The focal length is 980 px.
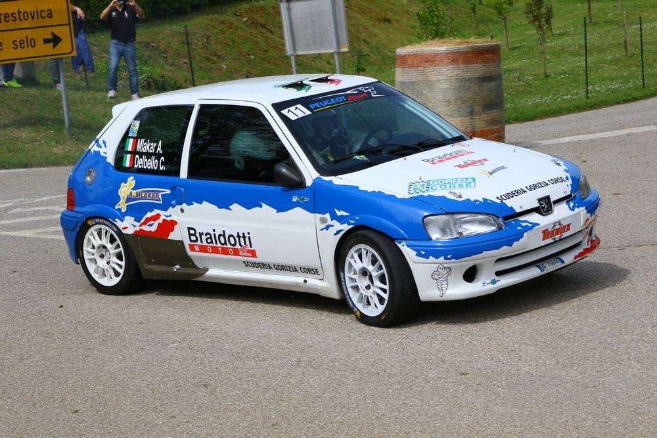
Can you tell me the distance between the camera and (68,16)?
18.5 meters

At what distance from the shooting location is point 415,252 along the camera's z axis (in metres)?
6.17

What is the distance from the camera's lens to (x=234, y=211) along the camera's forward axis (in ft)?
23.6

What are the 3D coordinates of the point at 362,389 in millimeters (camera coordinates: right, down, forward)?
(187, 938, 5406)

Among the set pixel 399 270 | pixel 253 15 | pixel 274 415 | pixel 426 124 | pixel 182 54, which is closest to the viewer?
pixel 274 415

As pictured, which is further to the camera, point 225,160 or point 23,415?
point 225,160

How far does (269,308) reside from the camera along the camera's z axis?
741 centimetres

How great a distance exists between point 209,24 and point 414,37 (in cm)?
1328

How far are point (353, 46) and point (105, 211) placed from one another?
35740 mm

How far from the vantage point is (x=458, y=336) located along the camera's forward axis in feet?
20.2

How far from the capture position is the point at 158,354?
6453 mm

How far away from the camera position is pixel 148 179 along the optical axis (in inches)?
306

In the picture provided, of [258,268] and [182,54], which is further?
[182,54]

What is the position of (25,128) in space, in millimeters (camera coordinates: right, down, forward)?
(-6086, -1824, 19719)

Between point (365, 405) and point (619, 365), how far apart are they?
55.4 inches

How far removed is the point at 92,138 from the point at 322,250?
1366cm

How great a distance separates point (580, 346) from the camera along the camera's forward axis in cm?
570

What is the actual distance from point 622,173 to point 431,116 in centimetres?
445

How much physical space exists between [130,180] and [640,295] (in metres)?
4.02

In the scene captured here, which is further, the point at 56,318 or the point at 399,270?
the point at 56,318

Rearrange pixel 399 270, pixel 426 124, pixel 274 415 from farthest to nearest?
pixel 426 124 → pixel 399 270 → pixel 274 415

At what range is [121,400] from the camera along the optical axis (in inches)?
221

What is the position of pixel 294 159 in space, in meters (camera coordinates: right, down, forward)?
(-0.24, -0.41, 6.88)
